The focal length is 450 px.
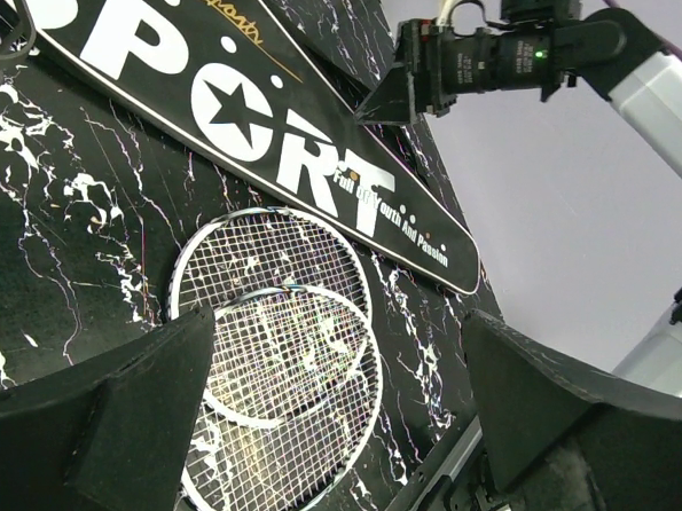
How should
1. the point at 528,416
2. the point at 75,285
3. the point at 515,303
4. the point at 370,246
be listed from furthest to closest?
the point at 515,303
the point at 370,246
the point at 75,285
the point at 528,416

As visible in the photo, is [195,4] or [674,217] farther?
[674,217]

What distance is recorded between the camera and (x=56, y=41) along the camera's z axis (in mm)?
322

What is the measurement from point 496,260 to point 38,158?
2.391ft

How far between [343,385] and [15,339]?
0.286 m

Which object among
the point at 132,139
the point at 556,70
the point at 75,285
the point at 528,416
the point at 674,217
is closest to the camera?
the point at 528,416

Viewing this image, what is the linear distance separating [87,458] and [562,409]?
3.34 inches

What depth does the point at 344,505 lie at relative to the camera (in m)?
0.419

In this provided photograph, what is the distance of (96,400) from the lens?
74mm

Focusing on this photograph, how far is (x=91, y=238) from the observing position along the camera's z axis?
32.0 centimetres

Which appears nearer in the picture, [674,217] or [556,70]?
[556,70]

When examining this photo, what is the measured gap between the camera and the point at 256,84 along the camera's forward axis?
18.44 inches

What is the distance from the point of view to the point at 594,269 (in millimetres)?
739

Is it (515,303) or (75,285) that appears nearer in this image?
(75,285)

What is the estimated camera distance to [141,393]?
0.092 m

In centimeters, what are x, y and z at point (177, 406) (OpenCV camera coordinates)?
(-4.2, 3.8, 11.3)

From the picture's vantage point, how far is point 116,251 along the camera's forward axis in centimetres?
33.1

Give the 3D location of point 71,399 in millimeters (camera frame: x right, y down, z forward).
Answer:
(-43, 23, 71)

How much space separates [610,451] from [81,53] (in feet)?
1.304

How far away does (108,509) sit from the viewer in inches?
3.13

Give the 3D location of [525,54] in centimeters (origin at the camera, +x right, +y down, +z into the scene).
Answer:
(17.5, -19.1, 42.2)

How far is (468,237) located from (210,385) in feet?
1.717

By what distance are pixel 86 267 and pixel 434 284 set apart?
454 mm
